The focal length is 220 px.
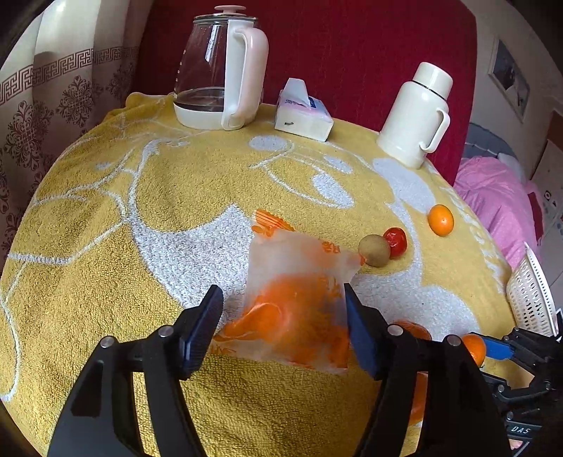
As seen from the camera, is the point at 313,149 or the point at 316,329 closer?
the point at 316,329

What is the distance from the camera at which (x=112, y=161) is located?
0.185 metres

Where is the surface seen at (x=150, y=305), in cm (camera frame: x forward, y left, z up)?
(11.2, 8.0, -4.6)

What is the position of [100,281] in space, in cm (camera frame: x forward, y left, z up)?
(10.7, 12.2, -3.4)

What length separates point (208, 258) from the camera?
148mm

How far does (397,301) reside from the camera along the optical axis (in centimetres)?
15.8

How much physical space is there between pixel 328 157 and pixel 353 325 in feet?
0.834

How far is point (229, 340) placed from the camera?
0.098 metres

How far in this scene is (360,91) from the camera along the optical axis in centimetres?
74.7

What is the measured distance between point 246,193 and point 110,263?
0.137 m

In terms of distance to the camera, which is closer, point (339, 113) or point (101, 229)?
point (101, 229)

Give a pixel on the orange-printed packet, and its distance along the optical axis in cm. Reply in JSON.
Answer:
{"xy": [296, 299], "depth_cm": 10.0}

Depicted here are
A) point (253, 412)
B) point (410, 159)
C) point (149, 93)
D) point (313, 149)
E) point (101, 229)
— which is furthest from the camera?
point (149, 93)

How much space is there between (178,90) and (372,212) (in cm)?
33.4

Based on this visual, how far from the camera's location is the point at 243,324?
9.9 cm

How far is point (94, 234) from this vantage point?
0.128m

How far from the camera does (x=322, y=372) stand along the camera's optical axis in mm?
109

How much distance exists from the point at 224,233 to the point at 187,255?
0.118 feet
